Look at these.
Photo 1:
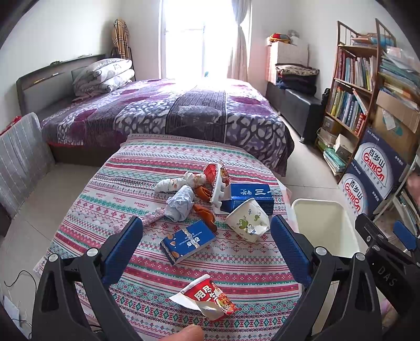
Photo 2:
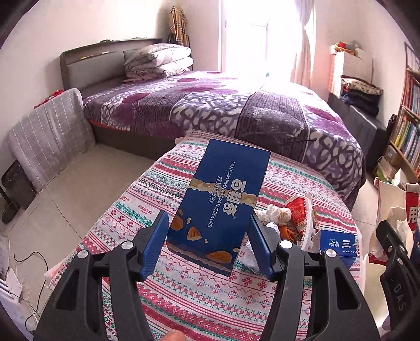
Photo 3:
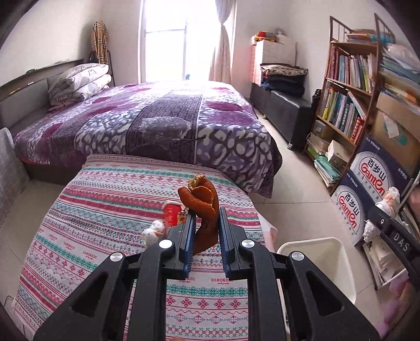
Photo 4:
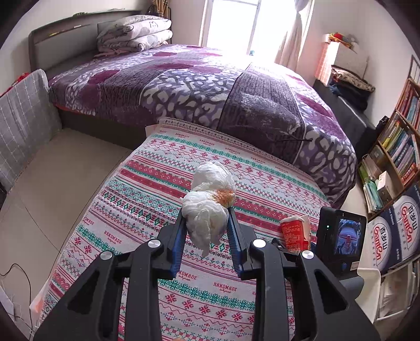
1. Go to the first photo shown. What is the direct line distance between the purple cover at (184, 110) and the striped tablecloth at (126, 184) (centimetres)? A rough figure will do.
42 centimeters
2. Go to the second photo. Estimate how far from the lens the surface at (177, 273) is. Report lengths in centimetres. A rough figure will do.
23 centimeters
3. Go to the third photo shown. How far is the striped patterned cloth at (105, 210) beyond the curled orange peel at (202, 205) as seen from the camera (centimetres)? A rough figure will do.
24 centimeters
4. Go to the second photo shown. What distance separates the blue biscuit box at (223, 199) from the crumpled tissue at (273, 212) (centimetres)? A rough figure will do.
21 centimeters
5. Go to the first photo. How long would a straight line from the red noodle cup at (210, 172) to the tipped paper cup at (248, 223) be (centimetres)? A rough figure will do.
18 centimeters
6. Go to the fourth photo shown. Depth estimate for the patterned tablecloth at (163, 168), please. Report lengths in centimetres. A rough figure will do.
34 centimeters
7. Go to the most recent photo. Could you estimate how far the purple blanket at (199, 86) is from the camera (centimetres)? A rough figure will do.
47 centimeters
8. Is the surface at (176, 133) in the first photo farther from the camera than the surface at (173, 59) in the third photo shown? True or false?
False
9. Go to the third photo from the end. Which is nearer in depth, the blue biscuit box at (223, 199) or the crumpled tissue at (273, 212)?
The blue biscuit box
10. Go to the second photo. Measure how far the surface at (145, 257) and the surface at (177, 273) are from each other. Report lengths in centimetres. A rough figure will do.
21 centimeters
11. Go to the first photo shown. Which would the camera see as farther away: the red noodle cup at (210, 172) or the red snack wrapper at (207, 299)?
The red noodle cup
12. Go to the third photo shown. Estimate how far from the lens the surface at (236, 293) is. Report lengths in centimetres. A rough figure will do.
23 centimeters
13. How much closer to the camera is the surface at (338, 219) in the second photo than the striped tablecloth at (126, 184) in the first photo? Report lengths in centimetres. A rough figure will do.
14 centimeters
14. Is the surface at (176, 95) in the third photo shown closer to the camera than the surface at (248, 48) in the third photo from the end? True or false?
True
